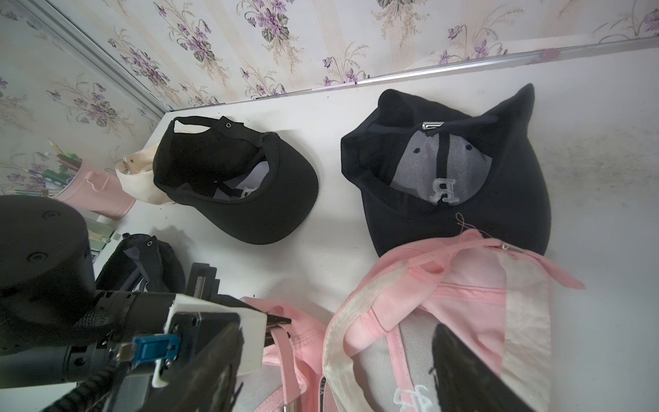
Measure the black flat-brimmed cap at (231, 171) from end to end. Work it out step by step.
Actual size: about 24.8 cm
Opposite edges: (165, 130), (306, 217)
Size in the image = sqrt((306 - 165)^2 + (217 - 130)^2) = 166 px
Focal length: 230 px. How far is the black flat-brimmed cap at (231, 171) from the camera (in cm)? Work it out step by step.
Distance from the camera = focal length * actual size / size in the image = 230 * 24.8 / 166 = 34.4 cm
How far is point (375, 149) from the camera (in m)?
0.33
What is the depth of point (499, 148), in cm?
23.4
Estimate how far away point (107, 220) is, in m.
0.58
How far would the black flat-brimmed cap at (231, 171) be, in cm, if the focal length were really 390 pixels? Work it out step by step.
Distance from the camera = focal length * actual size / size in the image = 390 * 24.8 / 166 = 58.3 cm
